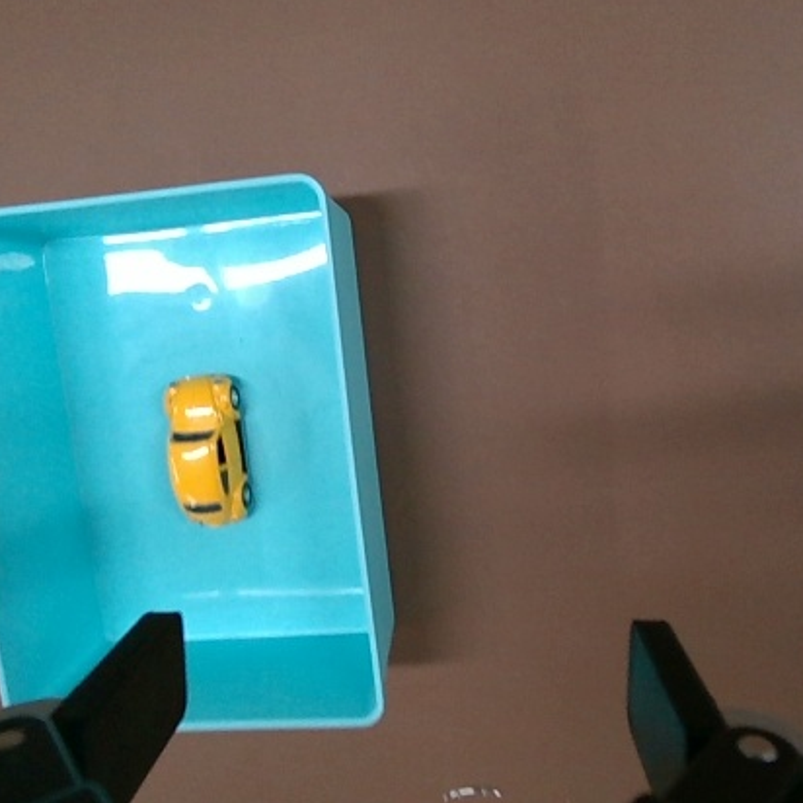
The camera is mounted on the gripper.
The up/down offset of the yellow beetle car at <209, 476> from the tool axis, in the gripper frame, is 0.033 meters down.
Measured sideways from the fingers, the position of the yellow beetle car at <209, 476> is 0.153 meters to the left.
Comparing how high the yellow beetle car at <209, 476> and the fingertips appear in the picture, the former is higher.
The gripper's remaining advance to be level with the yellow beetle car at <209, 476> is 0.332 meters.
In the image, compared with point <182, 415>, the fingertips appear lower.
